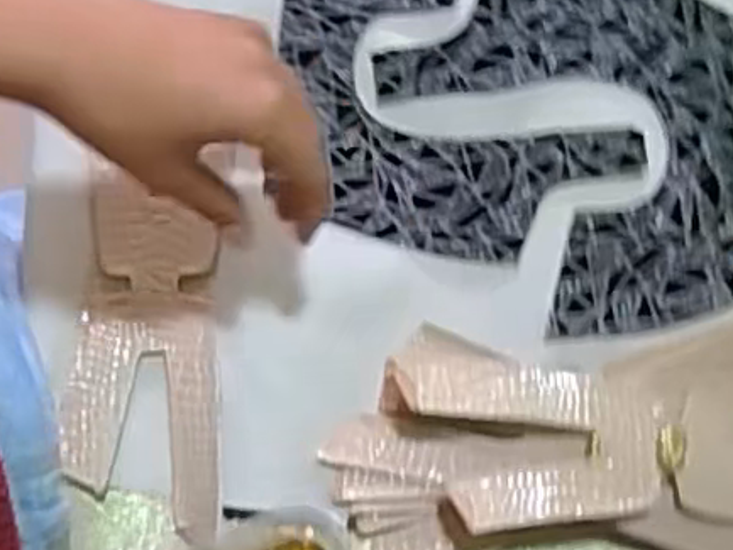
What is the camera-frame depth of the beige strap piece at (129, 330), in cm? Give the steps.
Edges: (100, 166), (100, 499)
Physical span across the line of sight ≈ 15.8 cm
Apparent span = 499 - 166 = 333 px
Focal length ≈ 1050 px
Distance = focal length · physical span / apparent span = 1050 · 15.8 / 333 = 49.8 cm
